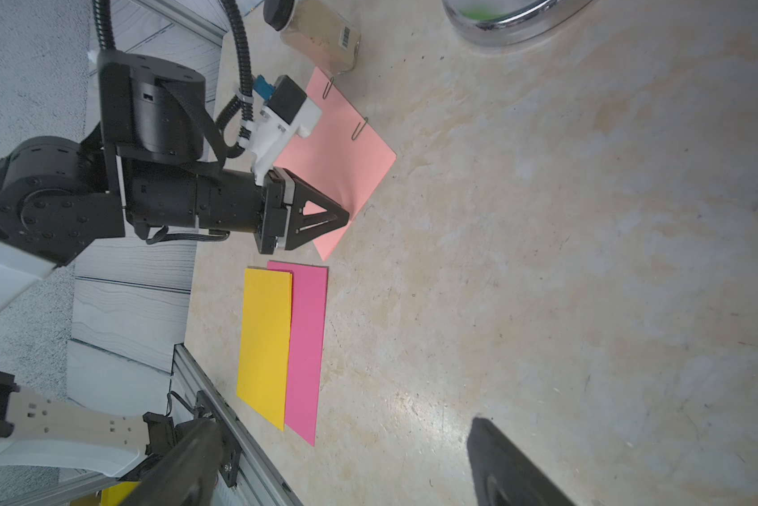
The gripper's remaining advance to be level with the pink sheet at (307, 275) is 11.0 inches.
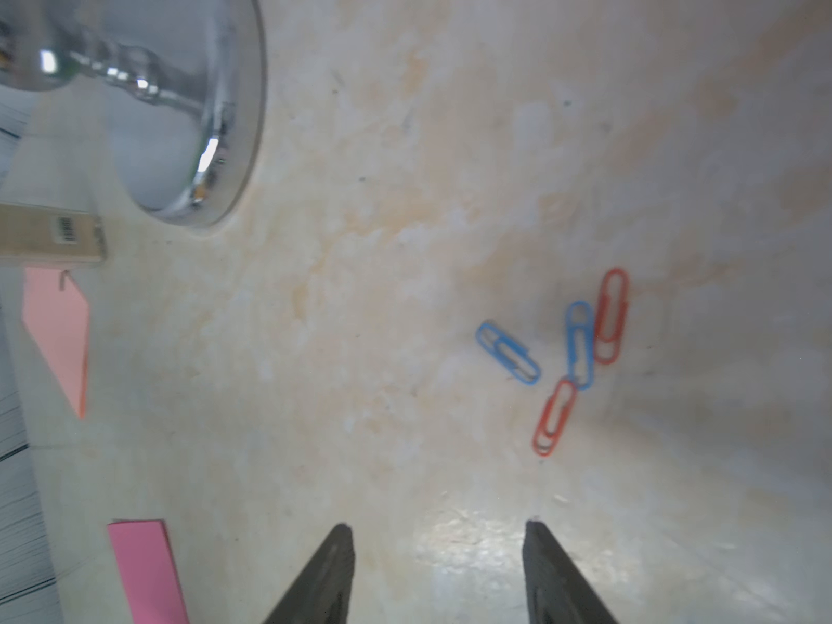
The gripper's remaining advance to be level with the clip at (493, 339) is 2.1 inches.
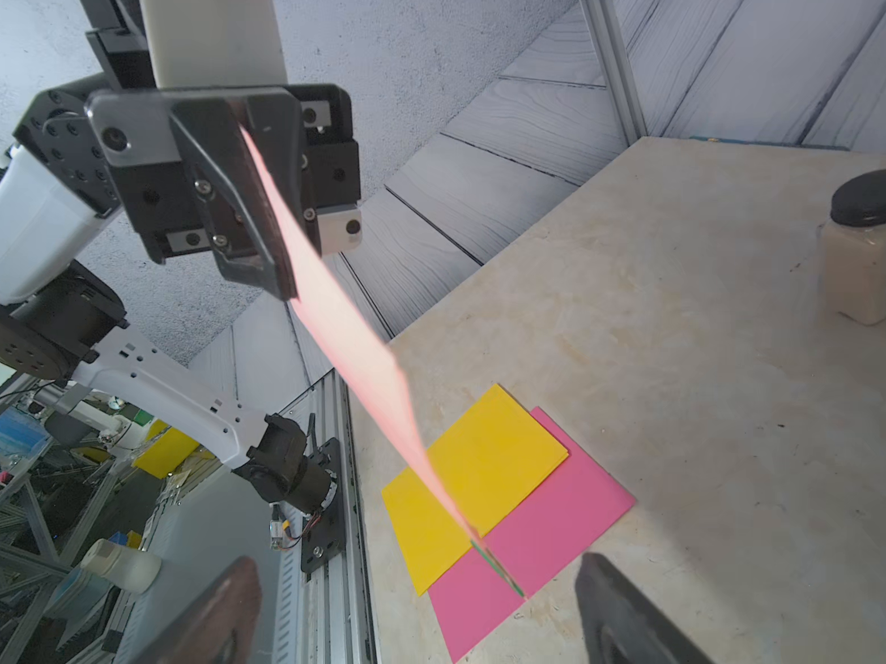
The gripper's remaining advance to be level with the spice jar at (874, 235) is 8.2 inches.
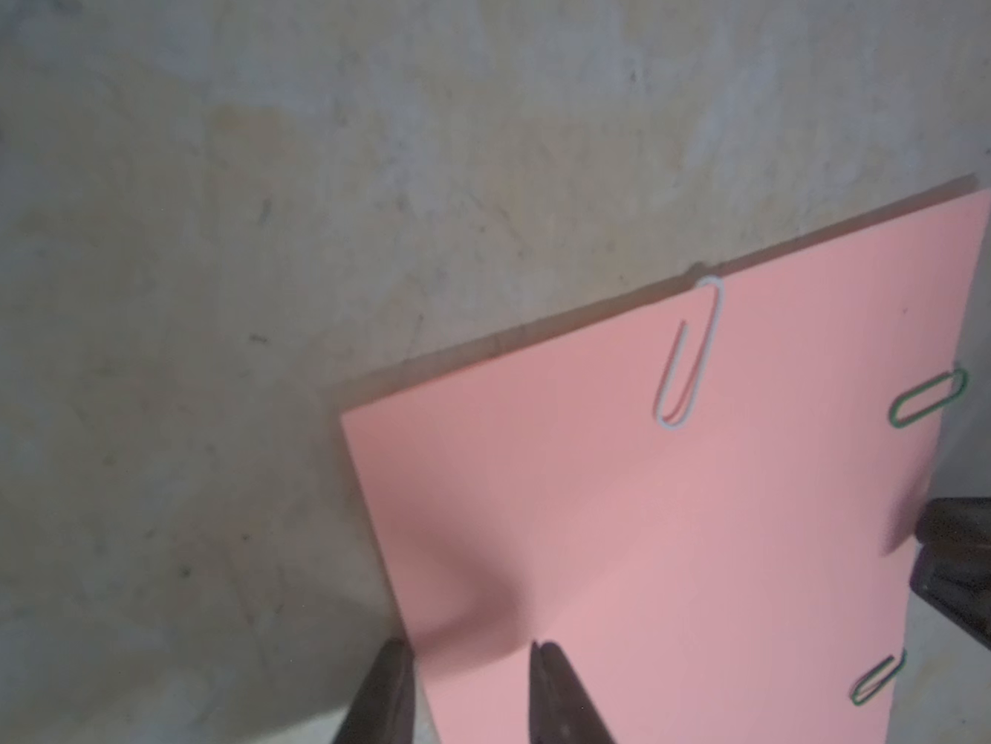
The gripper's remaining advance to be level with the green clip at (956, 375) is 2.0 inches.
